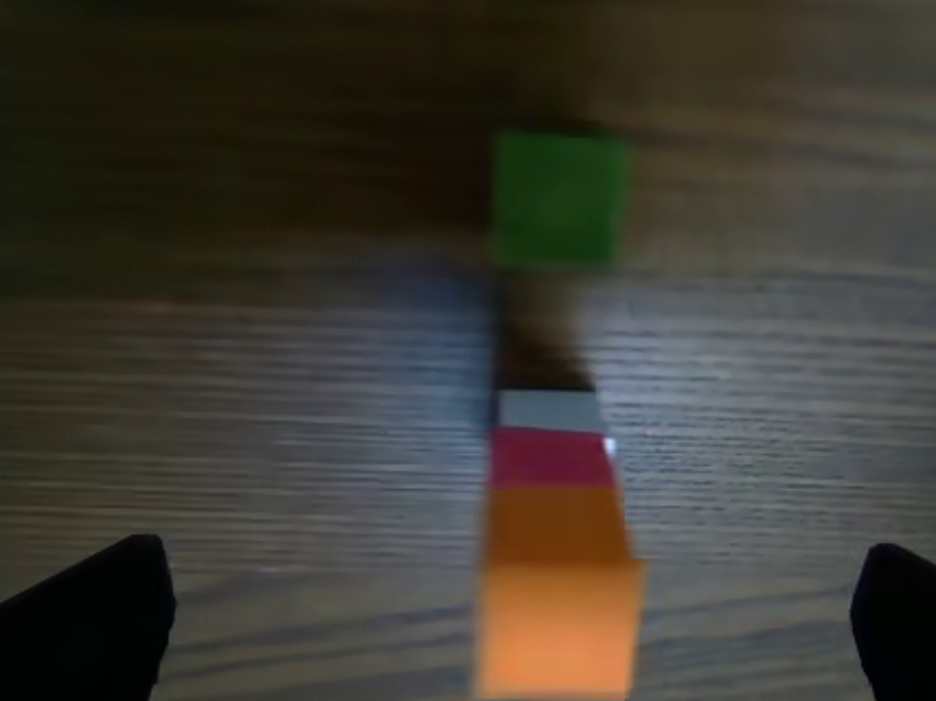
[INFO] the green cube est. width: 3 cm
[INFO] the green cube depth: 14 cm
